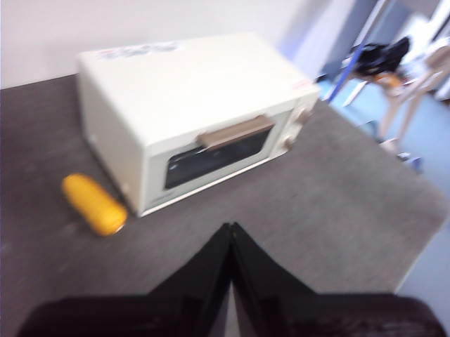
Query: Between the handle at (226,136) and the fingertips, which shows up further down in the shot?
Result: the fingertips
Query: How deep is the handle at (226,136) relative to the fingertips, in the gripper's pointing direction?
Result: 33.7 cm
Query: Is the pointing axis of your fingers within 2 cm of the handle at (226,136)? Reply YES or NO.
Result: NO
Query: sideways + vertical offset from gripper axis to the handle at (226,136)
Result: left by 0.7 cm; down by 4.5 cm
